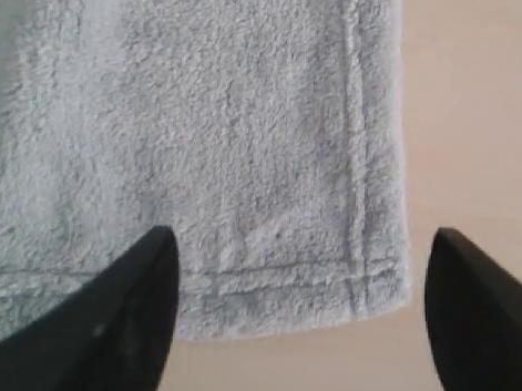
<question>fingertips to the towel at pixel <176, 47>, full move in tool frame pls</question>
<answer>left: 4.4 centimeters, up: 3.0 centimeters, forward: 8.3 centimeters</answer>
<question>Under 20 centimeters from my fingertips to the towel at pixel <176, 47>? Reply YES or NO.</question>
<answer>YES</answer>
